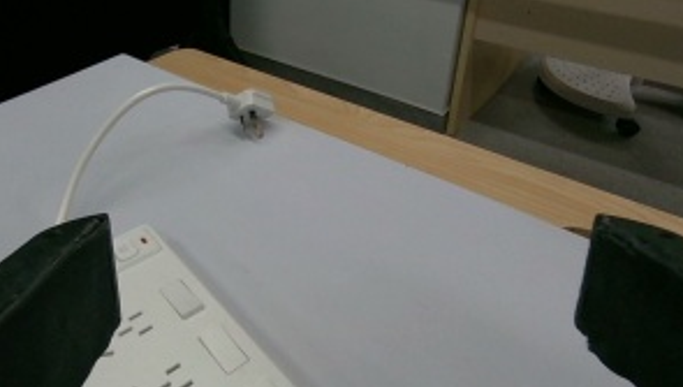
What's farther from the viewpoint: the plug located at 253,110 or pixel 670,100? Answer in JSON. -> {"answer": "pixel 670,100"}
Measure the strip located at 207,385 to the plug located at 253,110, straight line. Answer in mm. A rough figure will do. Answer in JSON. -> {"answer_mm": 274}
Pick the nearer of the strip located at 207,385 and pixel 600,237. Answer in JSON. -> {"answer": "pixel 600,237"}
How far is pixel 540,110 from me, looking through this camera (mm)? A rough figure will do. Answer in JSON. -> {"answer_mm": 1796}
Work out how far pixel 75,147 is from the camera's viewpoint. Answer in mm. A rough figure will do. Answer in JSON. -> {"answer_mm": 451}
